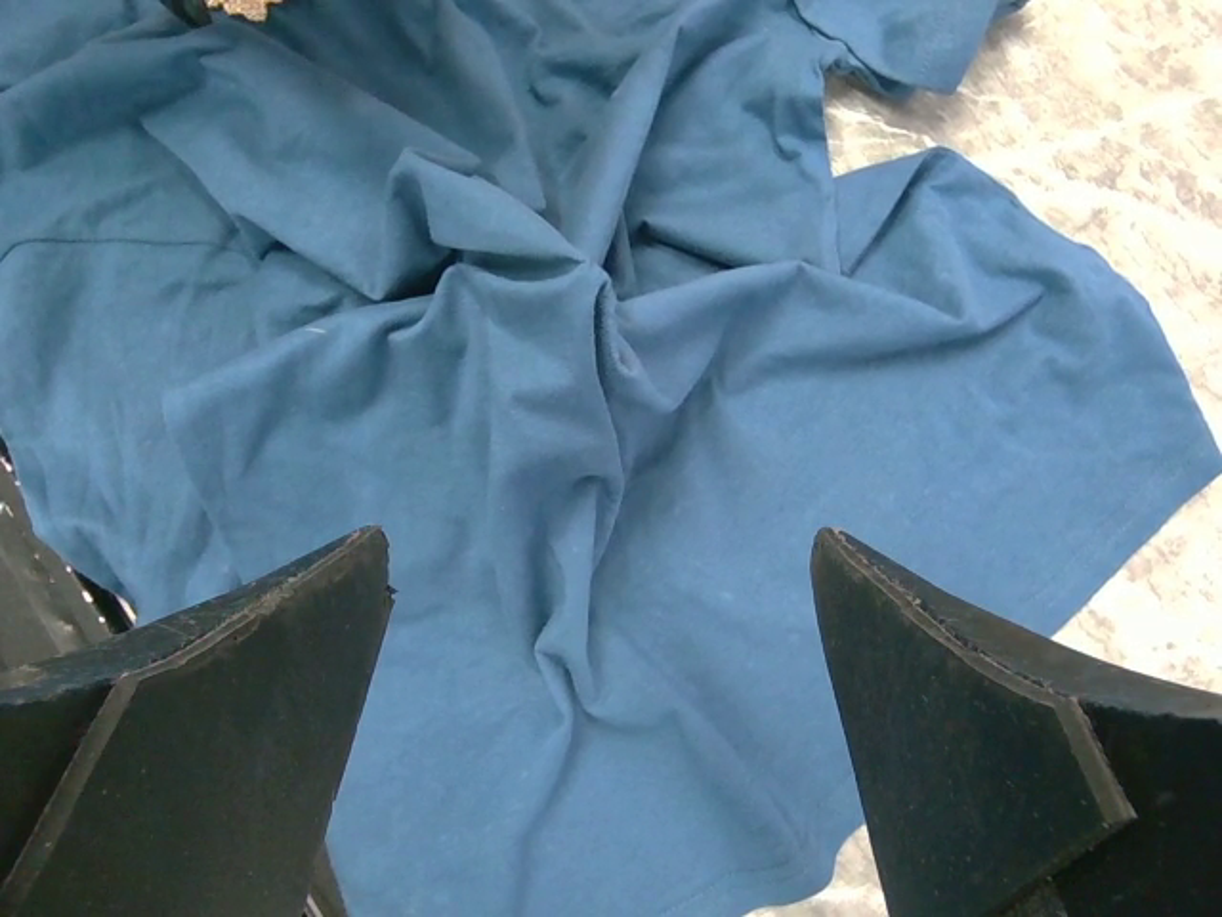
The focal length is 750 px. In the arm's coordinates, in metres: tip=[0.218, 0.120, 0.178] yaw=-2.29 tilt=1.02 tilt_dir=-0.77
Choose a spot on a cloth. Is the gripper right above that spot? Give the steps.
Cloth: at (516, 285)
Going straight down, the gripper lands at: (585, 554)
Gap right in the image ~ -0.023 m
Gap up in the image ~ 0.079 m
Image right, in the arm's axes = (cos(yaw), sin(yaw)) = (cos(-2.29), sin(-2.29)) = (-0.659, -0.752)
Image up, in the arm's axes = (-sin(yaw), cos(yaw)) = (0.752, -0.659)
Move = gap right * image right + gap up * image up = -0.023 * (-0.659, -0.752) + 0.079 * (0.752, -0.659) = (0.075, -0.035) m
New position = tip + move = (0.218, 0.120) + (0.075, -0.035) = (0.293, 0.085) m
Distance to move = sqrt(0.075**2 + (-0.035)**2) = 0.083 m
Lined up (within 0.02 m)? 0.083 >= 0.02, so no
